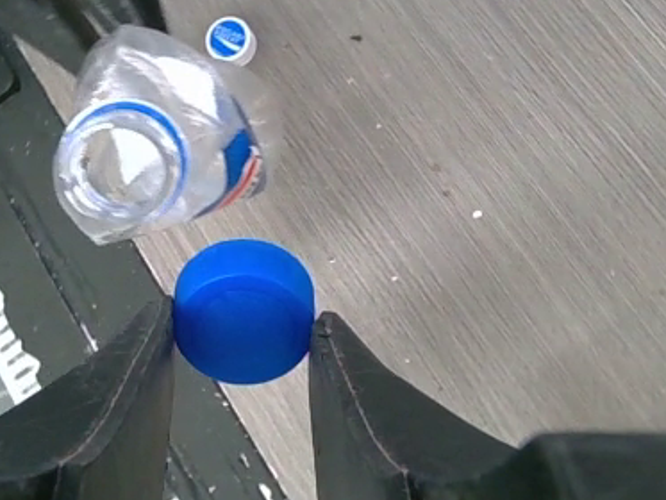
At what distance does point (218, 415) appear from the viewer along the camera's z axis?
43.7 centimetres

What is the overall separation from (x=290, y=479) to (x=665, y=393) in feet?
0.720

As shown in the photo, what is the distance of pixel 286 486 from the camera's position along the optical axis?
430 millimetres

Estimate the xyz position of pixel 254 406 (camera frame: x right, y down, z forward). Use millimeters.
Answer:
(-49, 97, 435)

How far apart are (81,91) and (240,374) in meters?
0.111

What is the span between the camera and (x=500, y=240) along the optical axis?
16.78 inches

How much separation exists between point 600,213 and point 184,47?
29.2cm

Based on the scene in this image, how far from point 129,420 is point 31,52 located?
458 mm

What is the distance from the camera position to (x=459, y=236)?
0.429m

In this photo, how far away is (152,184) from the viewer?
165 millimetres

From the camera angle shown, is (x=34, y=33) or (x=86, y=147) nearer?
(x=86, y=147)

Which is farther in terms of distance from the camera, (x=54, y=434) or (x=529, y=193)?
(x=529, y=193)

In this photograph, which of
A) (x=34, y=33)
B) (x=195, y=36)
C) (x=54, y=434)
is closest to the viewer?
(x=54, y=434)

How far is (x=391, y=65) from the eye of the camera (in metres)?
0.440

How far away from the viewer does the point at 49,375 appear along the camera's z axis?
0.447 meters

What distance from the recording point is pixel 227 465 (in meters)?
0.434

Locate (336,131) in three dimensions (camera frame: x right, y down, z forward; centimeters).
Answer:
(0.1, -7.5, 44.1)

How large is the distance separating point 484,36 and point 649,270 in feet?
0.547

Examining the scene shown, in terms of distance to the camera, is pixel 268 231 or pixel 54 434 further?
pixel 268 231

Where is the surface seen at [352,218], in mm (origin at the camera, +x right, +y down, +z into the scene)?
(11, -19, 436)

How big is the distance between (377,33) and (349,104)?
0.160 ft

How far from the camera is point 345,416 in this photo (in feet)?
0.293

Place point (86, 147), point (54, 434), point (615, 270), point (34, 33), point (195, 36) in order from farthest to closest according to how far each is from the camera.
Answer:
point (195, 36) > point (615, 270) > point (34, 33) > point (86, 147) > point (54, 434)
